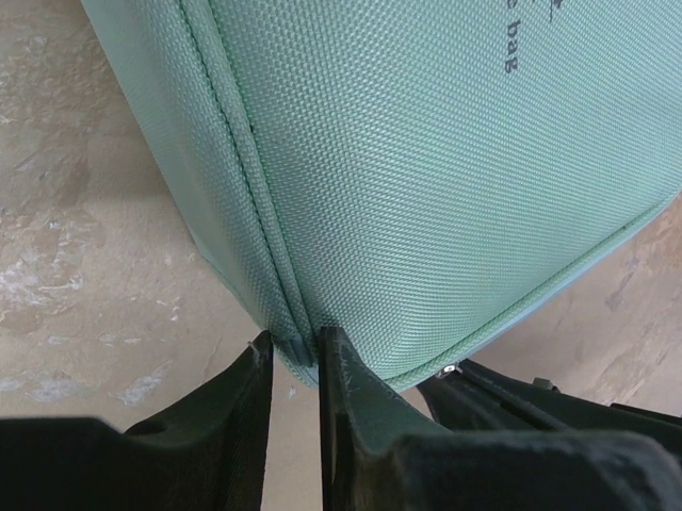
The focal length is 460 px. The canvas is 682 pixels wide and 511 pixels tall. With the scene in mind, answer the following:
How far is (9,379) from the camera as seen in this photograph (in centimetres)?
18.3

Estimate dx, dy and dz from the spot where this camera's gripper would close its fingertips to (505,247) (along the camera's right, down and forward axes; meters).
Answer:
(0.072, -0.029, 0.021)

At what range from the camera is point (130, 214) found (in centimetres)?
18.5

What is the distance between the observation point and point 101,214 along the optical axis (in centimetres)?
17.9

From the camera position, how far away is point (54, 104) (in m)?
0.158

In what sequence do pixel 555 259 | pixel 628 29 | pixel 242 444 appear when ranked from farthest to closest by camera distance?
pixel 555 259 → pixel 628 29 → pixel 242 444

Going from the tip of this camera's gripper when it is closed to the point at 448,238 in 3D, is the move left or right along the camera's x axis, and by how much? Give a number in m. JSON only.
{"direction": "right", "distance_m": 0.047}

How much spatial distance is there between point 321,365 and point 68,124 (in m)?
0.127

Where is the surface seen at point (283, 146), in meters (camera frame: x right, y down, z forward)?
(-0.014, -0.026, 0.111)

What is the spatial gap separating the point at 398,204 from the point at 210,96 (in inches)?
2.33

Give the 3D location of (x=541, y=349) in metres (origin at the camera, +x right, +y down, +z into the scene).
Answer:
(0.177, 0.083, 0.407)

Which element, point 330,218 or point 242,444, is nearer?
point 242,444

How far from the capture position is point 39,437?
0.033 metres

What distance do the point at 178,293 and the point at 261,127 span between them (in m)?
0.126

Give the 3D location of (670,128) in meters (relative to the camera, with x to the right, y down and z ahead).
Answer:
(0.139, -0.054, 0.196)

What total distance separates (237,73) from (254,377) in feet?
0.222

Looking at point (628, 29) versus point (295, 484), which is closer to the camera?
point (628, 29)

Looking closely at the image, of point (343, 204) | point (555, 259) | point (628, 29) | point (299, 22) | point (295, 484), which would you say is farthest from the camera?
point (295, 484)

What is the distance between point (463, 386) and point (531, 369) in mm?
249

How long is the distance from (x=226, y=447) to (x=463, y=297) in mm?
122

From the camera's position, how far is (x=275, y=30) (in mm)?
99

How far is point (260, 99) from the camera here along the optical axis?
0.104m

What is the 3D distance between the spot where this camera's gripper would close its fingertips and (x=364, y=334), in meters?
0.020

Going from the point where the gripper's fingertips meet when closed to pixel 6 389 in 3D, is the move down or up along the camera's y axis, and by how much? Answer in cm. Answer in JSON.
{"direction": "down", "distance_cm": 2.9}

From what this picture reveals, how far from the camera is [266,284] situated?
12.6cm

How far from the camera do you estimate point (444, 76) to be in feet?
0.409
